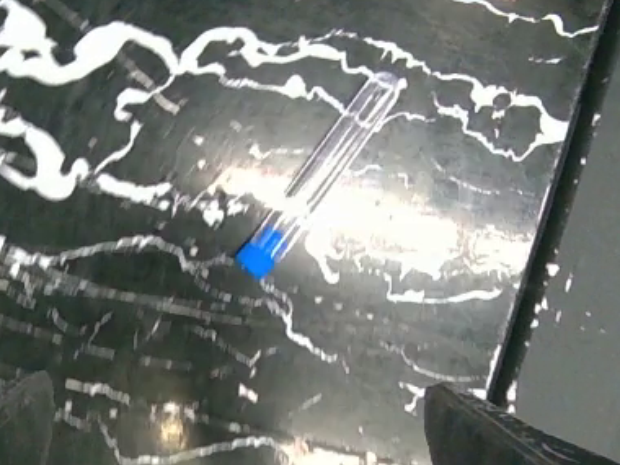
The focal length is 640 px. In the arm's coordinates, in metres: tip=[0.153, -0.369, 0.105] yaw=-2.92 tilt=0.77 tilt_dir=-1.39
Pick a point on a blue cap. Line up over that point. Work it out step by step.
Blue cap: pixel (260, 252)
Spot straight below the gripper: (233, 340)
Error right in the image ≈ 0.009 m
Error up in the image ≈ 0.034 m
Image right, in the arm's axes = (cos(yaw), sin(yaw)) = (cos(-2.92), sin(-2.92)) = (-0.976, -0.220)
Image up, in the arm's axes = (-sin(yaw), cos(yaw)) = (0.220, -0.976)
Move = error right × image right + error up × image up = 0.009 × (-0.976, -0.220) + 0.034 × (0.220, -0.976) = (-0.001, -0.035) m
New position = tip + move = (0.153, -0.369) + (-0.001, -0.035) = (0.152, -0.404) m
Length of the move = √((-0.001)² + (-0.035)²) = 0.035 m
Already lined up (within 0.02 m)? 0.035 ≥ 0.02, so no
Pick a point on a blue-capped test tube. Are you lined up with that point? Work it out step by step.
Blue-capped test tube: pixel (283, 227)
Spot straight below the gripper: (233, 340)
Error right in the image ≈ 0.017 m
Error up in the image ≈ 0.043 m
Image right, in the arm's axes = (cos(yaw), sin(yaw)) = (cos(-2.92), sin(-2.92)) = (-0.976, -0.220)
Image up, in the arm's axes = (-sin(yaw), cos(yaw)) = (0.220, -0.976)
Move = error right × image right + error up × image up = 0.017 × (-0.976, -0.220) + 0.043 × (0.220, -0.976) = (-0.007, -0.046) m
New position = tip + move = (0.153, -0.369) + (-0.007, -0.046) = (0.146, -0.415) m
Length of the move = √((-0.007)² + (-0.046)²) = 0.047 m
Lined up (within 0.02 m)? 0.047 ≥ 0.02, so no
